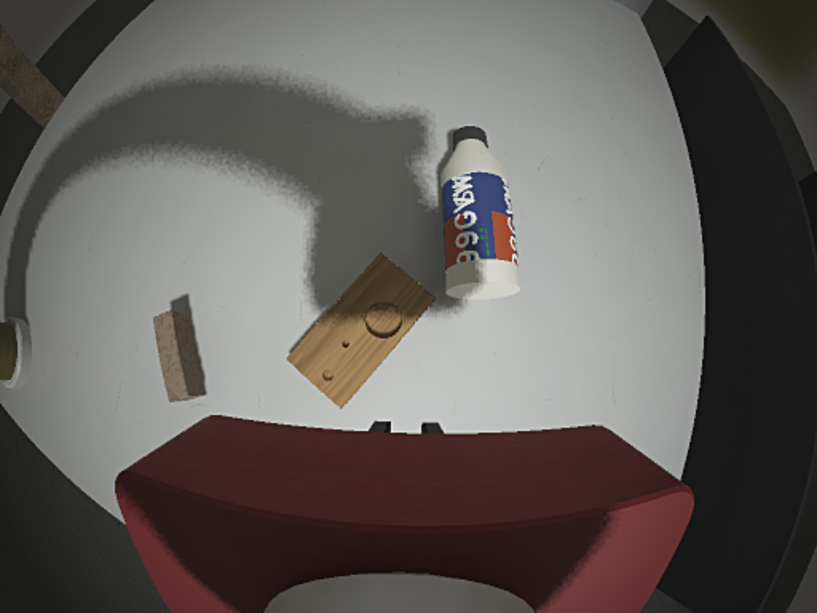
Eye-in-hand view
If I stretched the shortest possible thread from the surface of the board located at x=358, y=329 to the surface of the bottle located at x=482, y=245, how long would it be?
roughly 9 millimeters

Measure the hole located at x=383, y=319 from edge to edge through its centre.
roughly 27 millimeters

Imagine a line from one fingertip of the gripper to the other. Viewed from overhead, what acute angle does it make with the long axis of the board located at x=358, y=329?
roughly 52°

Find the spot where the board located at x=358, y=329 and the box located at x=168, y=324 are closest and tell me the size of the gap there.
roughly 79 millimeters

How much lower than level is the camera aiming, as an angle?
roughly 78°

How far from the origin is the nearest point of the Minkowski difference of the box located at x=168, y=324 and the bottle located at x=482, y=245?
roughly 204 millimeters

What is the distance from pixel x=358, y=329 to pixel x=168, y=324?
roughly 150 millimeters

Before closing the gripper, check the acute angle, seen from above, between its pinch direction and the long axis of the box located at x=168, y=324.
roughly 69°

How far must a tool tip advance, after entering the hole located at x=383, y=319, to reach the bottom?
roughly 8 millimeters

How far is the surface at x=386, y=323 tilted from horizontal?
roughly 0°

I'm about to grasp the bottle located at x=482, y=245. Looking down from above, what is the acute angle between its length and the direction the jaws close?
roughly 88°

